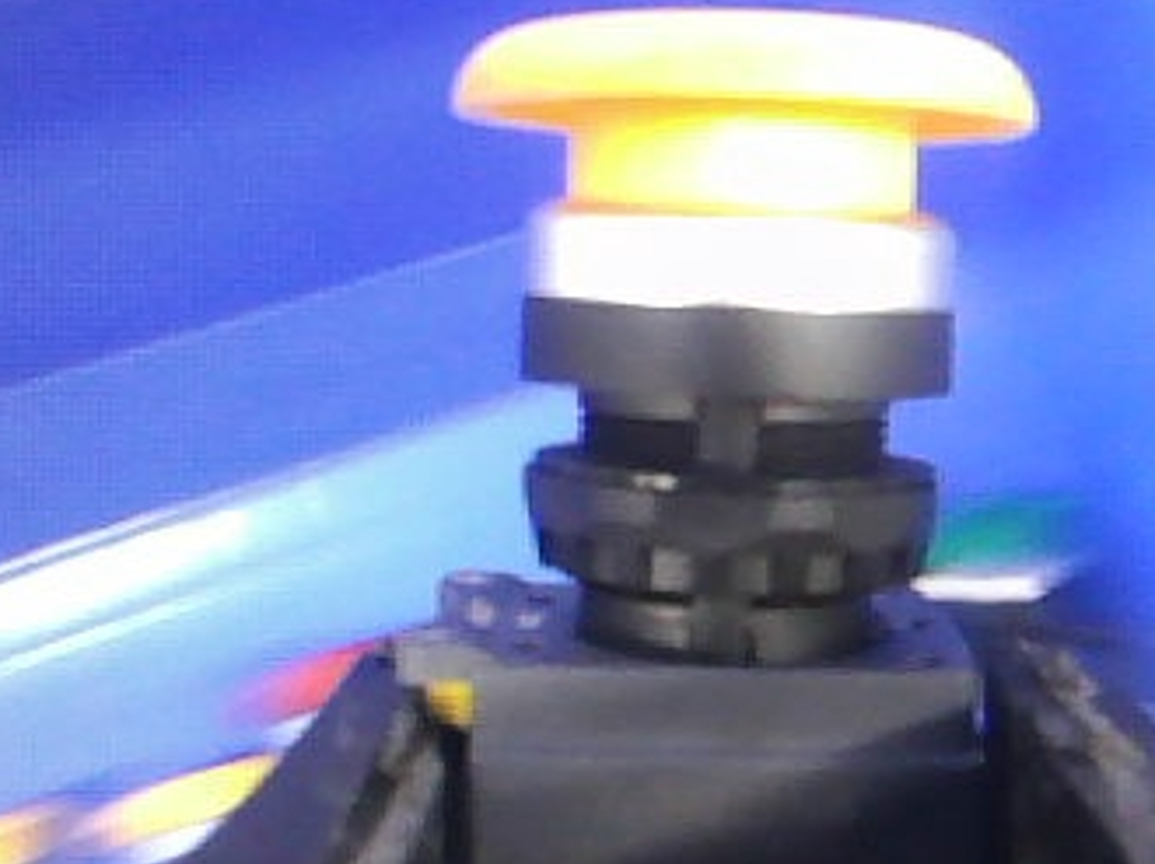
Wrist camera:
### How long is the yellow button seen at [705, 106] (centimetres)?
~3.5 cm

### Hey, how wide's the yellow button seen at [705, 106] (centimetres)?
~1.1 cm

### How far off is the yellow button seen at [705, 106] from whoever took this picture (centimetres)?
~9.6 cm

